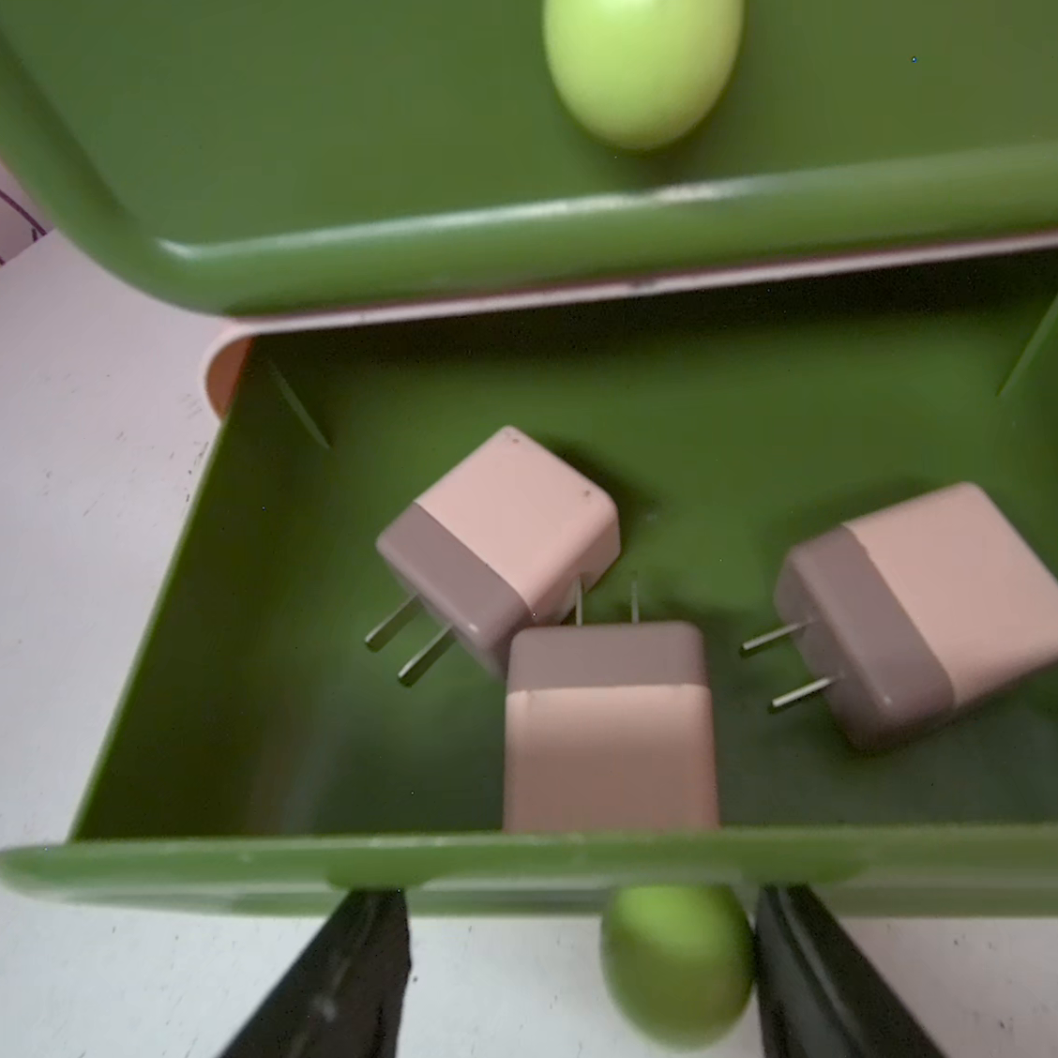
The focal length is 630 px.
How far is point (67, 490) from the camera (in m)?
0.32
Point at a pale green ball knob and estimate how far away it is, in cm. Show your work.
Location: (637, 52)
Opposite edges: (551, 73), (730, 73)
Apparent size = 730 - 551 = 179 px
Actual size ~ 2.3 cm
Distance from the camera = focal length * actual size / apparent size = 630 * 2.3 / 179 = 8.1 cm
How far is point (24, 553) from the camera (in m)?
0.30
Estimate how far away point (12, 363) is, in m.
0.39
